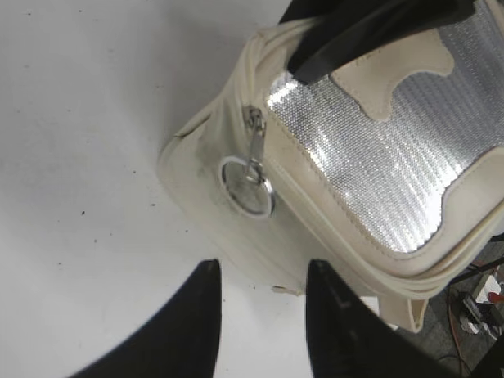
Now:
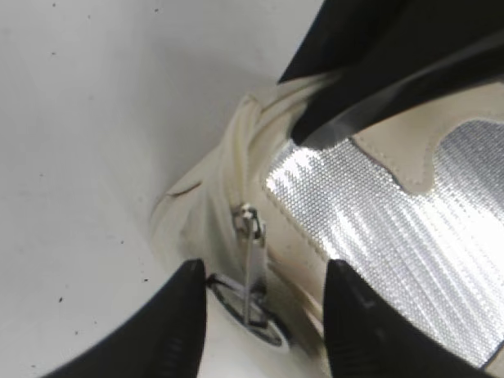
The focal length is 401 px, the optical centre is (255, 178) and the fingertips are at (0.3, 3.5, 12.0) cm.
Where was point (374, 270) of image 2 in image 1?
[344, 172]
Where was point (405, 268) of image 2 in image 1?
[366, 173]
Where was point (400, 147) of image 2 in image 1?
[366, 85]
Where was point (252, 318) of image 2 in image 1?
[249, 178]
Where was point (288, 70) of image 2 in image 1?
[285, 18]
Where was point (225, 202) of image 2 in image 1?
[239, 103]
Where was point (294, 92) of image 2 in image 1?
[289, 30]
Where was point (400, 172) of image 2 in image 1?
[366, 104]
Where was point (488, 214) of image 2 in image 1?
[429, 140]
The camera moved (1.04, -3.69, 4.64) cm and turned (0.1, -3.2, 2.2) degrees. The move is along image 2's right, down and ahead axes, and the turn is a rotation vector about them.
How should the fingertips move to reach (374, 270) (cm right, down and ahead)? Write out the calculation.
In image 1: (344, 172)
Lens distortion: small
Without the rotation = (344, 172) rotated by (-0.1, 3.2, -2.2) degrees = (368, 169)
Shift in y = 169 - 270 = -101 px
Pixels from centre = 169 - 178 = -9 px
Depth = (focal length * move down - pixels from centre * move ahead) / shift = (401 * (-3.69) - (-9) * 4.64) / (-101) = (-1479.69 - (-41.76)) / (-101) = -1437.93 / (-101) = 14.2 cm
Right of the camera = (x - centre x) * depth / focal length = (374 - 255) * 14.2 / 401 = 4.2 cm
Down from the camera = (y - centre y) * depth / focal length = (270 - 178) * 14.2 / 401 = 3.3 cm
From the fingertips = (right, down, depth) - fingertips = (4.2, 3.3, 14.2) - (0.3, 3.5, 12.0) = (3.9, -0.2, 2.2) cm
If I closed now, would that point be between the fingertips? no
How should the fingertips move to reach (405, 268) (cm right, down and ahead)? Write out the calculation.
In image 1: (366, 173)
Lens distortion: small
Without the rotation = (366, 173) rotated by (-0.1, 3.2, -2.2) degrees = (390, 169)
Shift in y = 169 - 268 = -99 px
Pixels from centre = 169 - 178 = -9 px
Depth = (focal length * move down - pixels from centre * move ahead) / shift = (401 * (-3.69) - (-9) * 4.64) / (-99) = (-1479.69 - (-41.76)) / (-99) = -1437.93 / (-99) = 14.5 cm
Right of the camera = (x - centre x) * depth / focal length = (405 - 255) * 14.5 / 401 = 5.4 cm
Down from the camera = (y - centre y) * depth / focal length = (268 - 178) * 14.5 / 401 = 3.3 cm
From the fingertips = (right, down, depth) - fingertips = (5.4, 3.3, 14.5) - (0.3, 3.5, 12.0) = (5.1, -0.2, 2.5) cm
If I closed now, would that point be between the fingertips? no
